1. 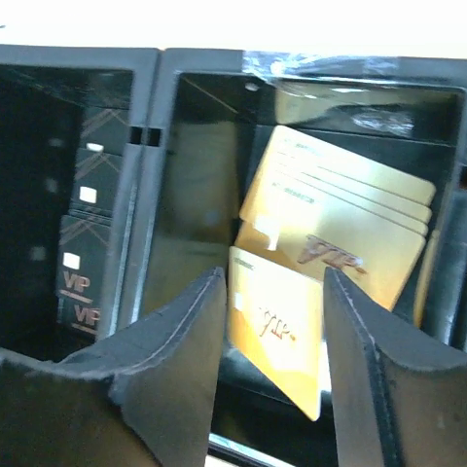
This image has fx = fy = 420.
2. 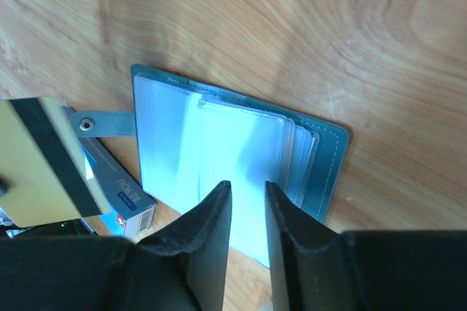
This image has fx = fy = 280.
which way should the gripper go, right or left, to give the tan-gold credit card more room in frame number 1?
left
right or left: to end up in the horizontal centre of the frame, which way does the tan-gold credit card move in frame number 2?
right
